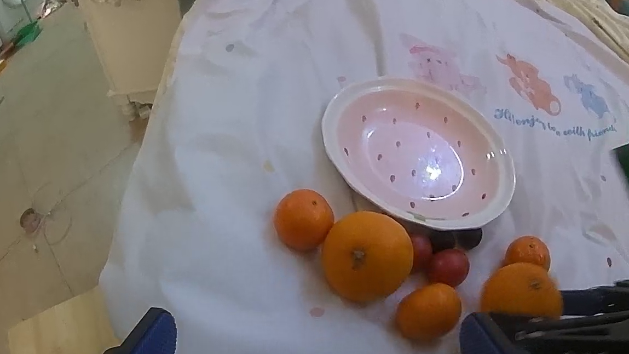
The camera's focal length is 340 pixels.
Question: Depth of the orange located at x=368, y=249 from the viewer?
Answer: ~21.2 centimeters

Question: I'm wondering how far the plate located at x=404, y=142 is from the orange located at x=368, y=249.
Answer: ~17.2 centimeters

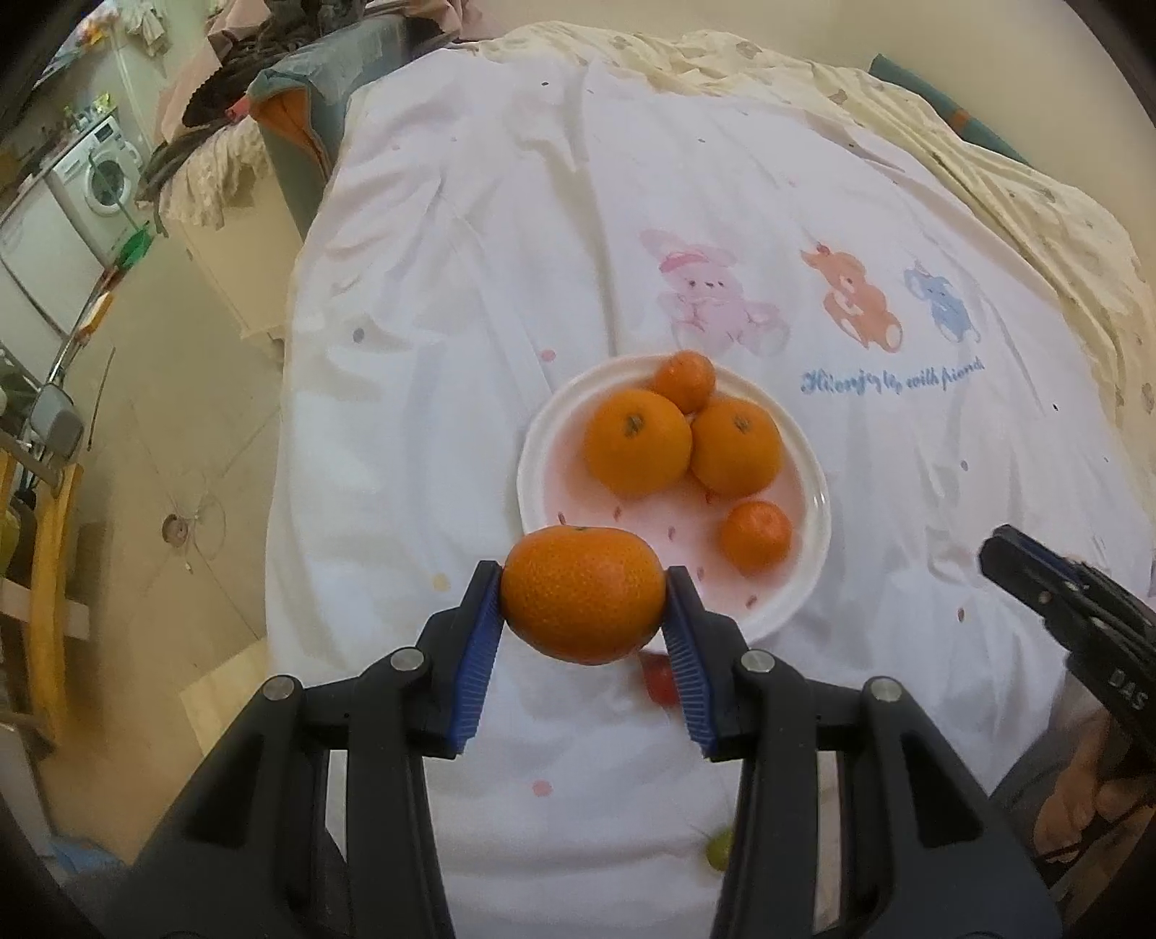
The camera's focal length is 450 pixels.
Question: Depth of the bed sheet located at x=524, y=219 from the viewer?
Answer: ~36.6 centimeters

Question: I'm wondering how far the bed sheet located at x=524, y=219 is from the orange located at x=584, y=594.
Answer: ~37.3 centimeters

